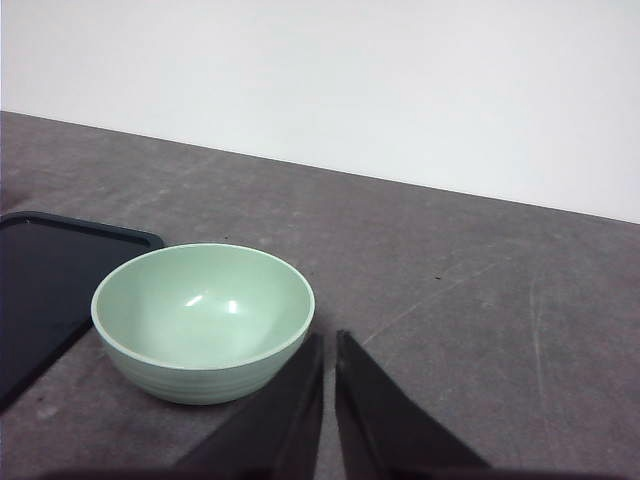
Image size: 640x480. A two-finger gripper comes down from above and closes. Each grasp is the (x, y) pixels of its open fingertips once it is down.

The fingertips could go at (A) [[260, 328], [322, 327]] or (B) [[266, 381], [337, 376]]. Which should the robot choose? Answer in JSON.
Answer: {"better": "A", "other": "finger_hits_object"}

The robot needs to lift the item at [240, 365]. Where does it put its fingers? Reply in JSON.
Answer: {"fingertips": [[281, 361], [311, 371]]}

